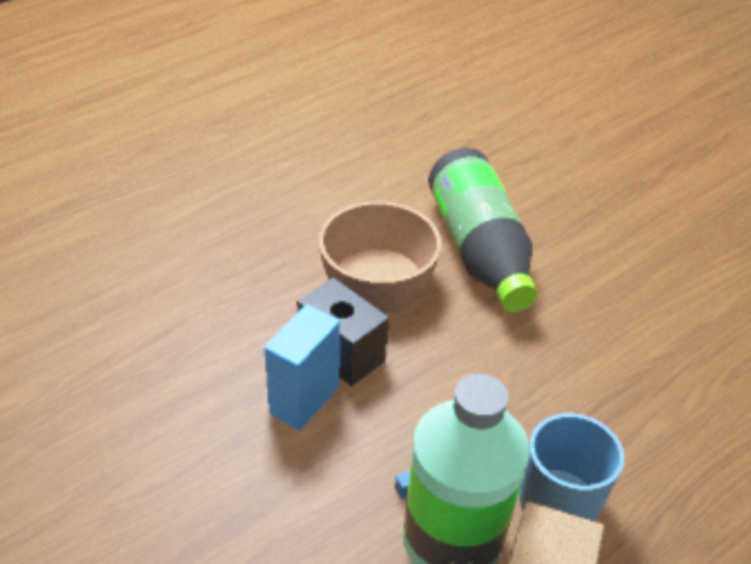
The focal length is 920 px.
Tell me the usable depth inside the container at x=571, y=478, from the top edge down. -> 2.4 inches
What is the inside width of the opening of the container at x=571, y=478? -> 2.2 inches
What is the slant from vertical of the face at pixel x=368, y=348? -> 1°
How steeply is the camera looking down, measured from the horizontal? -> 44°
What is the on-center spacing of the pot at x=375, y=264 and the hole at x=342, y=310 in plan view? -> 3.6 inches
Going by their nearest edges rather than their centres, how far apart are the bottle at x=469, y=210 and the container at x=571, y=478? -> 5.7 inches
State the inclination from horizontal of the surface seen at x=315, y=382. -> 90°
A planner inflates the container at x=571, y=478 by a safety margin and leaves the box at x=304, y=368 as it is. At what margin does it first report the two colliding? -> 6.2 inches
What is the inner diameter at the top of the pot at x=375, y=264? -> 3.8 inches
